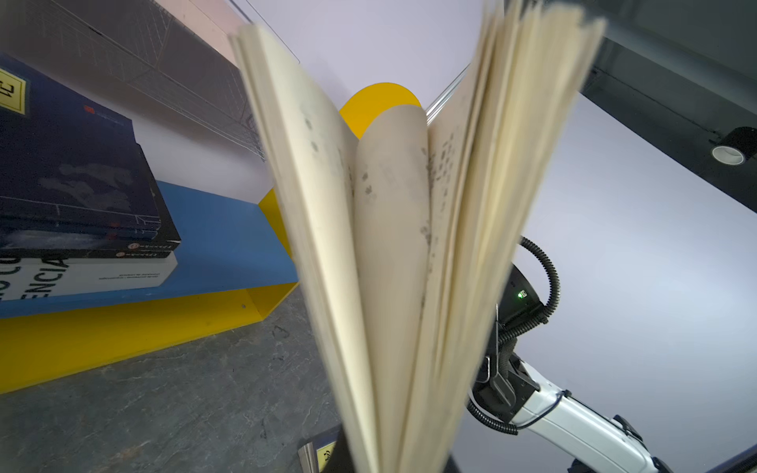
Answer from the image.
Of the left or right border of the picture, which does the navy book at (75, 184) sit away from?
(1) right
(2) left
(1) right
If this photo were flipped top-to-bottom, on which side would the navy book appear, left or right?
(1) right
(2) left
(2) left
